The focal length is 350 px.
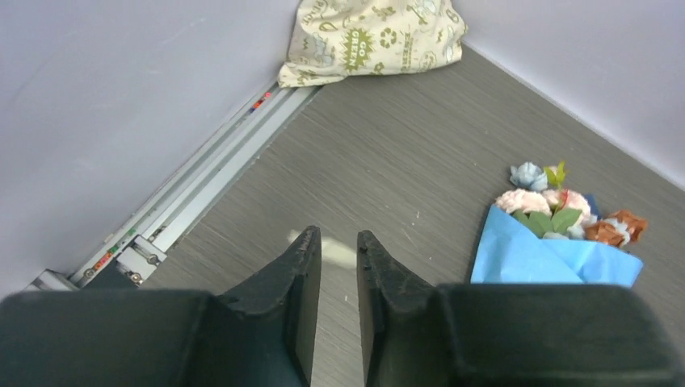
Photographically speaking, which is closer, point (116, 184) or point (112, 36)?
point (112, 36)

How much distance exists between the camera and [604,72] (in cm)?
59.9

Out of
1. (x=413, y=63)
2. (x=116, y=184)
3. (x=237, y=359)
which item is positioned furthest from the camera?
(x=413, y=63)

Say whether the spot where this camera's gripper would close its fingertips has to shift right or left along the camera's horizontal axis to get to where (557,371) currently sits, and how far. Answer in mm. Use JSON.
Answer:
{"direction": "right", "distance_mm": 21}

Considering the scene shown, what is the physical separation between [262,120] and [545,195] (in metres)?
0.460

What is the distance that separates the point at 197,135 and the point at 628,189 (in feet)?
2.458

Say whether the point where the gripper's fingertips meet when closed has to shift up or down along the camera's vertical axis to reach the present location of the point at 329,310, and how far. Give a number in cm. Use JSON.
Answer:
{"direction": "down", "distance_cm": 13.2}

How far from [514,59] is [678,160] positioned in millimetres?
352

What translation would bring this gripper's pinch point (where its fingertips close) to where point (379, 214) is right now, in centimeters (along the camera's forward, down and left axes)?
(36.7, 1.0, -5.7)

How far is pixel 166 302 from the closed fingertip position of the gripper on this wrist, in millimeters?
117

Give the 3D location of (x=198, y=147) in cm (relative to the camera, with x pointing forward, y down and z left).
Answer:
(54.3, -7.5, 22.5)

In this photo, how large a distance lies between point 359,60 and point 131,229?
0.417 meters

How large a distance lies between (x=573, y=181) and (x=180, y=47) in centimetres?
64.2

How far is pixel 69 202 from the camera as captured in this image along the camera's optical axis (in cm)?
37.5

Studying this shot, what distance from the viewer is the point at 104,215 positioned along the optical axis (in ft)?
1.442

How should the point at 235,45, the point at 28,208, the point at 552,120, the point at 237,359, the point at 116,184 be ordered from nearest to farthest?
the point at 237,359, the point at 28,208, the point at 116,184, the point at 235,45, the point at 552,120

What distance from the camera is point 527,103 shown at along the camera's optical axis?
65.4 cm

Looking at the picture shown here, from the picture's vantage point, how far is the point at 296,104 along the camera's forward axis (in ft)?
1.864

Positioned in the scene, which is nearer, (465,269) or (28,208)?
(28,208)

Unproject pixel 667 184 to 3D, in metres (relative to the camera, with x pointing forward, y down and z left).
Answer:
(0.649, -0.022, -0.612)

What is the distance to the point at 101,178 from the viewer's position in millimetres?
394

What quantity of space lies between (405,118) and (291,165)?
214 millimetres

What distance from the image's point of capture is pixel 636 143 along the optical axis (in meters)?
0.655

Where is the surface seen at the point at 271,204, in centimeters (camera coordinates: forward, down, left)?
(49.3, 1.2, 9.9)

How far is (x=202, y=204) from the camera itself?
48.3cm

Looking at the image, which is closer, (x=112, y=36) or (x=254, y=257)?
(x=112, y=36)

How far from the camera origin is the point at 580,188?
606 mm
